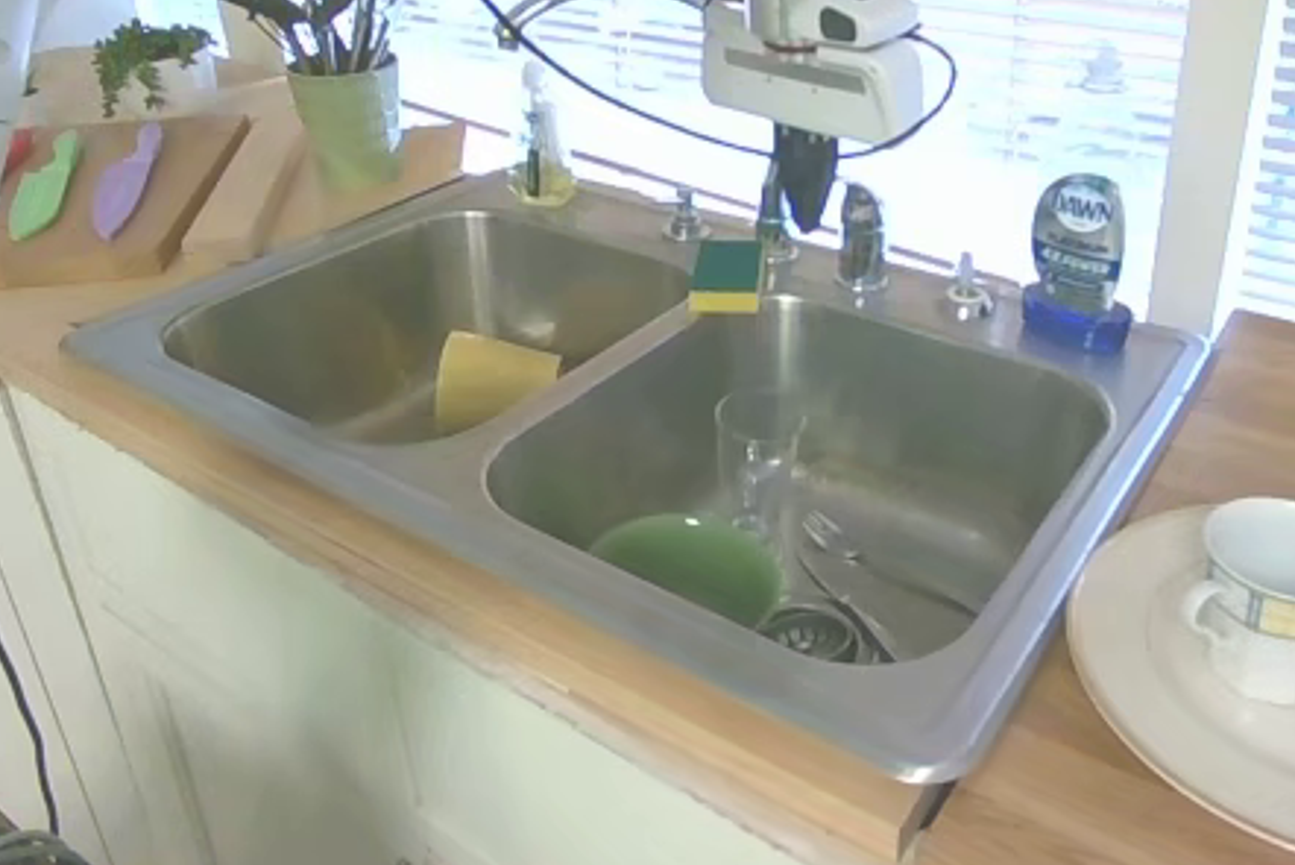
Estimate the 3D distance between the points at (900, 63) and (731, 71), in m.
0.159
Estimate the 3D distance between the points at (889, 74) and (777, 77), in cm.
10.8
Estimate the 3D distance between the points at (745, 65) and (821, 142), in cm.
8.7
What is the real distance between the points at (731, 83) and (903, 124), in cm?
16.4
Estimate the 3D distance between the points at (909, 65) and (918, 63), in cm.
1.1
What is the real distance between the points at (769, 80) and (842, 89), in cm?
7.3
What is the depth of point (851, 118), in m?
0.848
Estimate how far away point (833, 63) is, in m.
0.834
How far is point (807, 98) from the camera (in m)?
0.871
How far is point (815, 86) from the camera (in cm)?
86.0
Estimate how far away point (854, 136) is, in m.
0.853
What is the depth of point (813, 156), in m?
0.900
